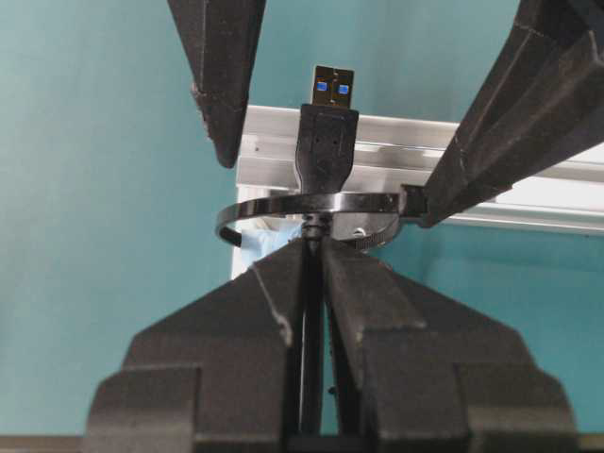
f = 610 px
Q1. Check: pixel x=131, y=55 nearer than 31 cm to camera? Yes or no?
A1. yes

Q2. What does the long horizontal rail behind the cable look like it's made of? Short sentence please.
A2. It looks like it's made of bare metal, probably aluminium.

Q3. Between the plug at x=327, y=132 and pixel x=180, y=66, how far is it? Round it.
A3. 11 cm

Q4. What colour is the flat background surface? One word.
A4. Teal

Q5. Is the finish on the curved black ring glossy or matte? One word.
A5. Glossy

Q6. which is deeper pixel x=54, y=195 or the plug at x=327, y=132
A6. pixel x=54, y=195

Q7. How far does the camera sit from pixel x=356, y=26? Round it.
A7. 25 cm

